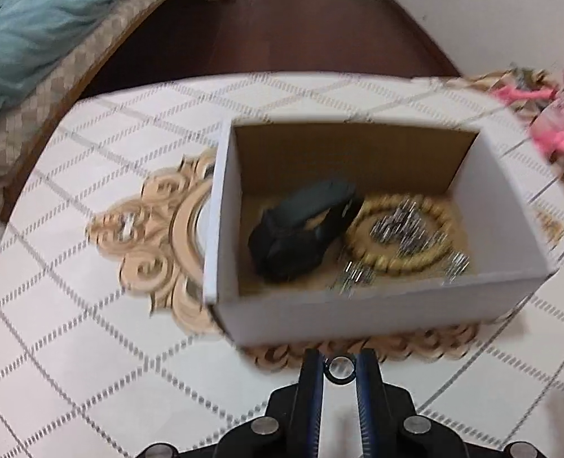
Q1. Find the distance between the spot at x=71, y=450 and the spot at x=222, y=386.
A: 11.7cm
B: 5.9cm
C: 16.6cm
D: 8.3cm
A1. A

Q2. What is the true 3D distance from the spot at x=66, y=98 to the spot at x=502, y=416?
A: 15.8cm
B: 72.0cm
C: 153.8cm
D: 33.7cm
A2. B

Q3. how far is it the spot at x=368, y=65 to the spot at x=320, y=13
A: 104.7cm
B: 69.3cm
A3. B

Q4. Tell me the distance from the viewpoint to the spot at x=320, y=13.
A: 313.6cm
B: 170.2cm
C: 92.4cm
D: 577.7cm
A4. B

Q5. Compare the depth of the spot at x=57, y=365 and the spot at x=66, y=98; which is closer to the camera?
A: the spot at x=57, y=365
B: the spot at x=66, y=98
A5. A

